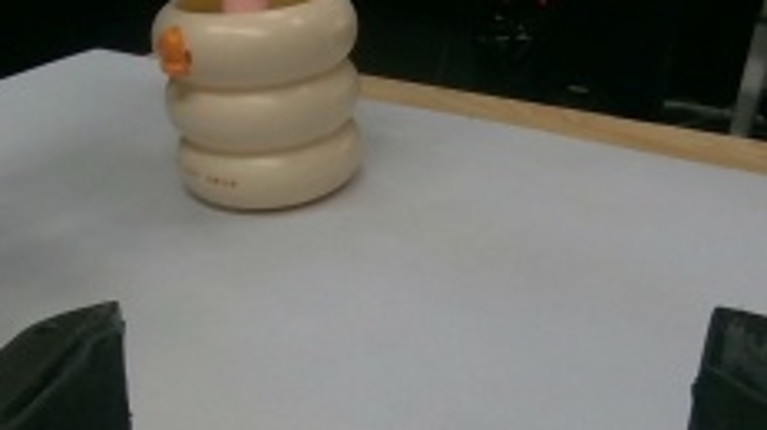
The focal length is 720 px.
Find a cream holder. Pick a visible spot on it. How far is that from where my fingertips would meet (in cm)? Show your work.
Where the fingertips would meet: at (393, 348), depth ≈ 11.2 cm
Cream holder: at (262, 87), depth ≈ 33.9 cm
Forward = object depth − fingertip depth = 33.9 − 11.2 = 22.7 cm
Right of the fingertips ≈ -4.3 cm
Down from the fingertips ≈ -11.0 cm
Straight-line distance = √(forward² + right² + down²) = √(22.7² + (-4.3)² + (-11.0)²) = 25.6 cm
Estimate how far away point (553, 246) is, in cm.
33.1
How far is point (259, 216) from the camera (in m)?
0.375
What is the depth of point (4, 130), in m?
0.512
